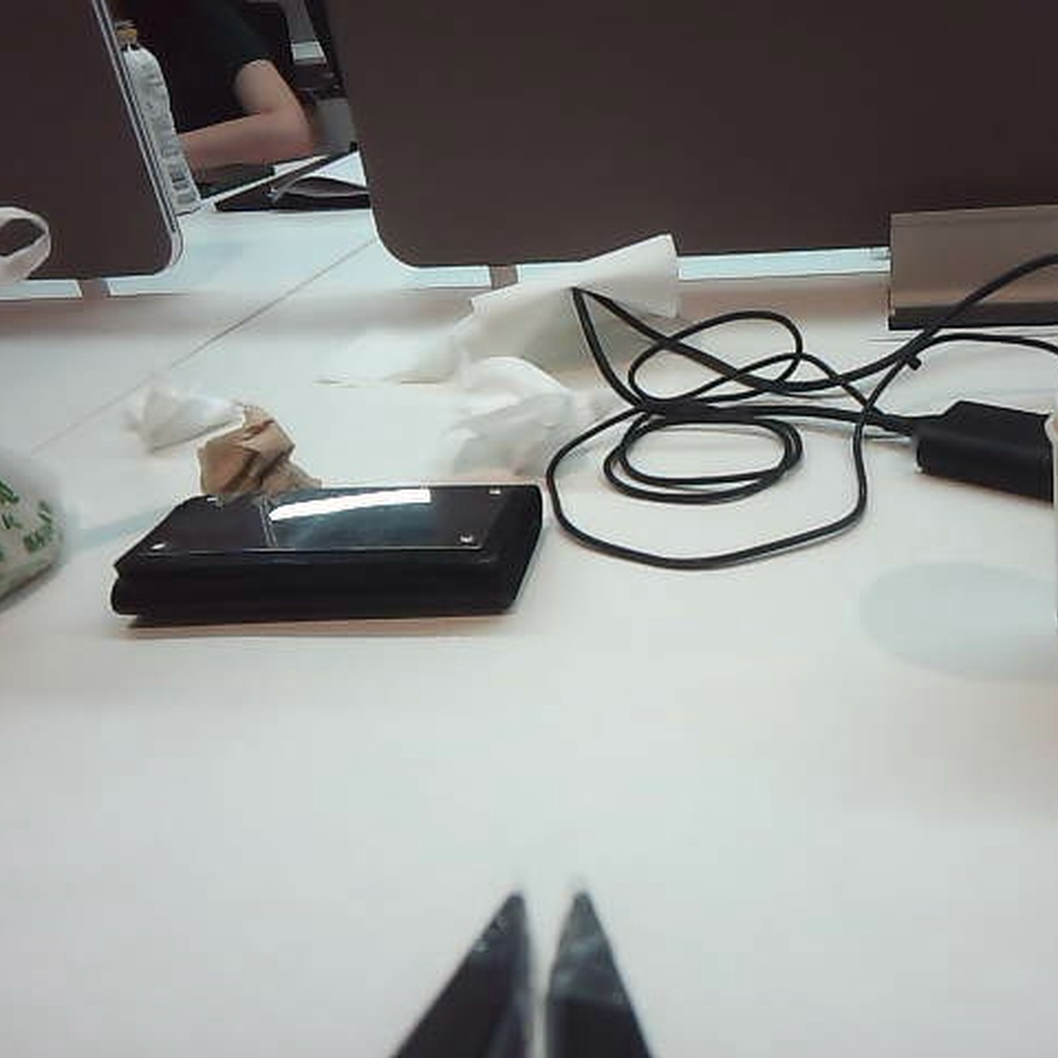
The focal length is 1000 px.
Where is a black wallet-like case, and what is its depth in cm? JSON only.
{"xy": [331, 547], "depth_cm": 42.8}
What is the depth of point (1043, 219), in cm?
70.4
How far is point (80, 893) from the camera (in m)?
0.309
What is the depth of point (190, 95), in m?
1.679
